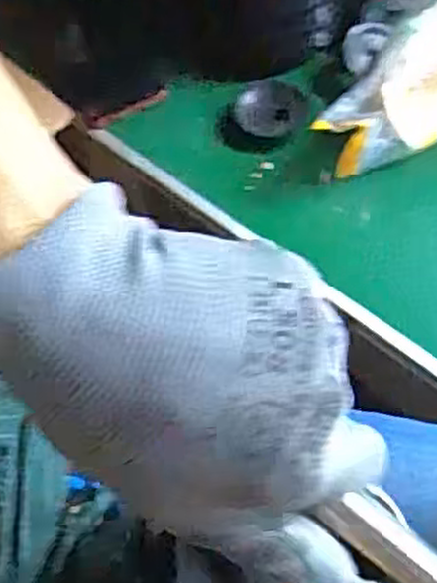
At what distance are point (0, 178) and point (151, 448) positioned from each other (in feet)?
0.279

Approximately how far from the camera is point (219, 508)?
239mm

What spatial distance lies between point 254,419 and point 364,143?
1.360ft

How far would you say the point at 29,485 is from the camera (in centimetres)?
39.1

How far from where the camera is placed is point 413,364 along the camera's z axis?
542mm

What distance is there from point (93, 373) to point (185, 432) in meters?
0.030

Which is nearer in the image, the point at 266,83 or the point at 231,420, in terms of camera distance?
the point at 231,420

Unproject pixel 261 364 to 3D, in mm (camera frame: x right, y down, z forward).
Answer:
(12, 21, 222)

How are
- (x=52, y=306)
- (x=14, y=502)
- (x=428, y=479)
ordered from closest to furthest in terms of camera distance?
(x=52, y=306) → (x=14, y=502) → (x=428, y=479)

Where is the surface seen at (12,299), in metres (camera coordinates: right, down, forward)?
(-0.054, 0.002, 0.214)

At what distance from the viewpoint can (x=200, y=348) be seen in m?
0.219

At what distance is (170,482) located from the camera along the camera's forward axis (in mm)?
233

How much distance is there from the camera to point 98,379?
8.58 inches

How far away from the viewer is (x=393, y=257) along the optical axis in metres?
0.636

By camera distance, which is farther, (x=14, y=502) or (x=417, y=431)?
(x=417, y=431)

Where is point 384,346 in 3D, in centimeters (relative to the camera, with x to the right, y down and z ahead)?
(11.8, 3.9, 55.1)

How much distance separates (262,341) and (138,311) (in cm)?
3.6

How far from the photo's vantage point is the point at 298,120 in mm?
660

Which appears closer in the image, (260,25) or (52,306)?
(52,306)

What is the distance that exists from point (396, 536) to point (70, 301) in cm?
14.0

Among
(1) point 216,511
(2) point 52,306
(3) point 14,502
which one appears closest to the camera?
(2) point 52,306

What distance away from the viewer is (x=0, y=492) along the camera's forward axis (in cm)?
38.7

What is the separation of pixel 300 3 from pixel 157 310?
51.4 centimetres
